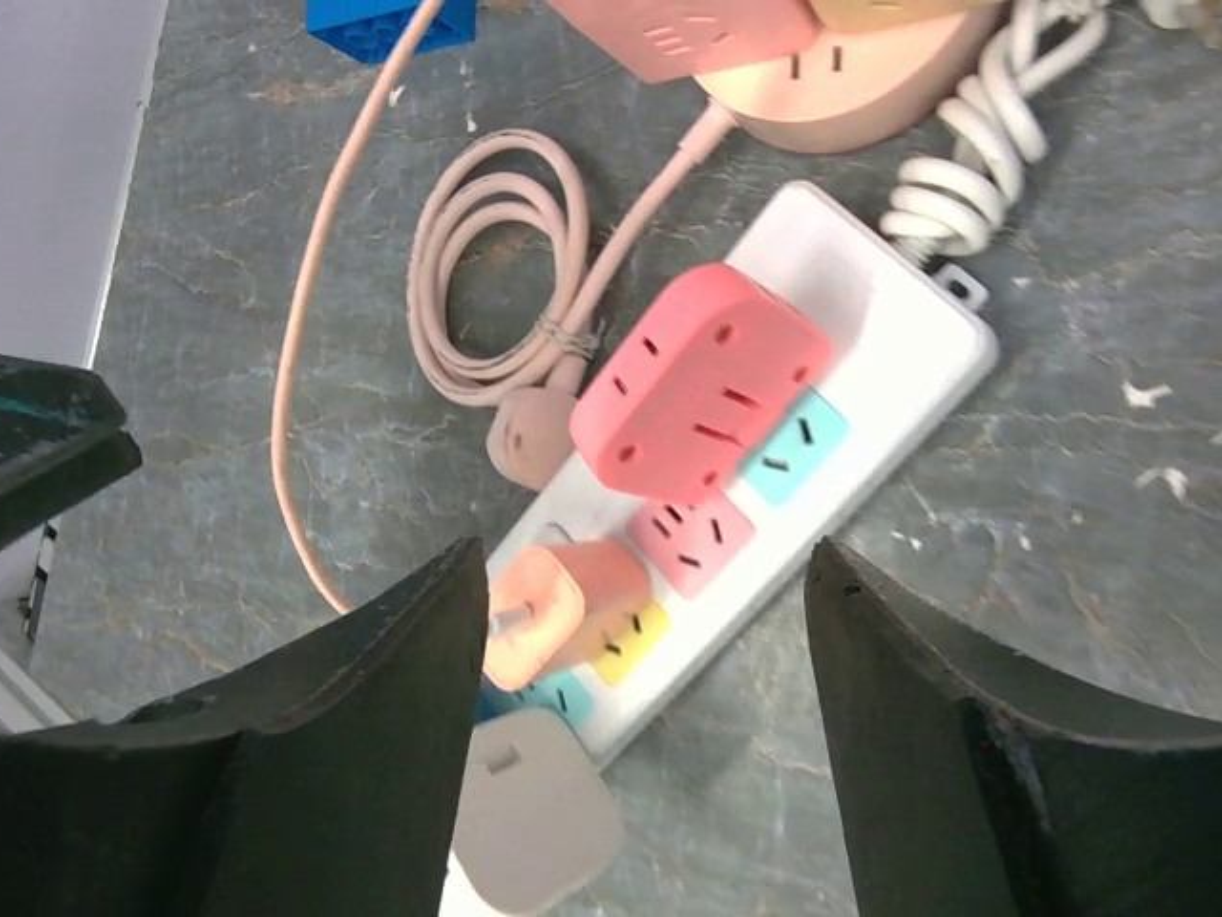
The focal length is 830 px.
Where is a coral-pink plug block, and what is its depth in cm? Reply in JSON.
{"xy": [722, 354], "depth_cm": 20.6}
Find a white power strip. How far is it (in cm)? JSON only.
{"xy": [913, 344], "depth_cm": 22.8}
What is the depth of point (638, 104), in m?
0.303
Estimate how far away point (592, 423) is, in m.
0.212
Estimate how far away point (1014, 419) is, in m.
0.244
